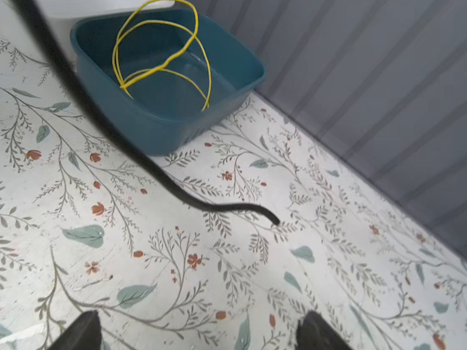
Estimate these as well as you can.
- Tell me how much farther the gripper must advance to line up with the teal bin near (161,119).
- 18.0 centimeters
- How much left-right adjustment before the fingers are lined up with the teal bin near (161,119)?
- Left 3.2 centimeters
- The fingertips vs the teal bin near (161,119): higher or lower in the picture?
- Lower
